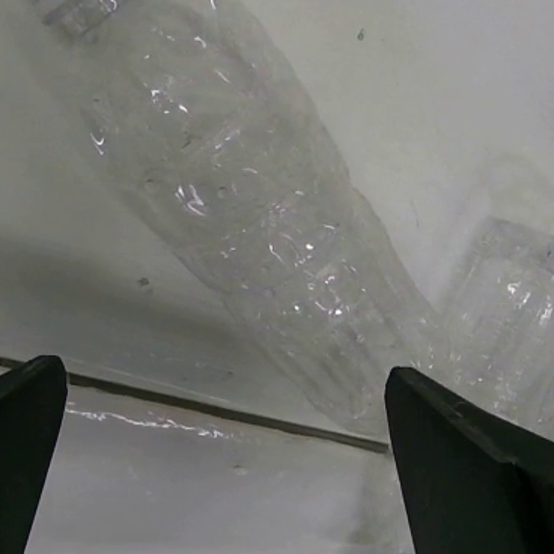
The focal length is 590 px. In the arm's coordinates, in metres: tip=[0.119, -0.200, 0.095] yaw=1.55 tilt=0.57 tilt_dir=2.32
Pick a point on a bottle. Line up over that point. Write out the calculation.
Bottle: pixel (213, 143)
Where the gripper would land: (132, 254)
Error right in the picture ≈ 0.033 m
Error up in the picture ≈ 0.038 m
Picture right, in the arm's axes = (cos(yaw), sin(yaw)) = (cos(1.55), sin(1.55)) = (0.021, 1.000)
Picture up, in the arm's axes = (-sin(yaw), cos(yaw)) = (-1.000, 0.021)
Move = error right · picture right + error up · picture up = 0.033 · (0.021, 1.000) + 0.038 · (-1.000, 0.021) = (-0.037, 0.034) m
Goal = tip + move = (0.119, -0.200) + (-0.037, 0.034) = (0.082, -0.166) m
Distance to move = √((-0.037)² + 0.034²) = 0.050 m
Lined up before the move (within 0.02 m)? 0.050 ≥ 0.02, so no
